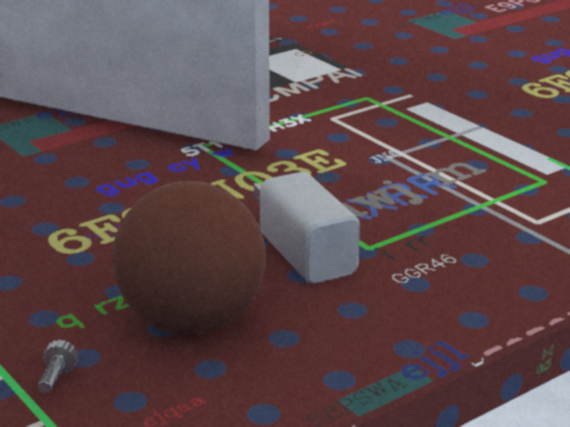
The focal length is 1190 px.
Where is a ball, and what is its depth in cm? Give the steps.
Position in the image: (189, 257)
Opposite edges: (188, 181), (188, 334)
Apparent span = 334 − 181 = 153 px
True span ≈ 5.5 cm
Depth = focal length × true span ÷ apparent span = 1190 × 5.5 ÷ 153 = 42.8 cm
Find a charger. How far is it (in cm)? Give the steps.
Position in the image: (308, 227)
Opposite edges: (267, 180), (353, 272)
Apparent span = √((353 − 267)² + (272 − 180)²) = 126 px
True span ≈ 5.4 cm
Depth = focal length × true span ÷ apparent span = 1190 × 5.4 ÷ 126 = 51.0 cm
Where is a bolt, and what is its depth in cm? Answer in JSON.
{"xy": [57, 363], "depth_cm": 41.5}
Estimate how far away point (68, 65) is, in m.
0.611
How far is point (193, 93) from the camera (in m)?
0.582
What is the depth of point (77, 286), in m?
0.477
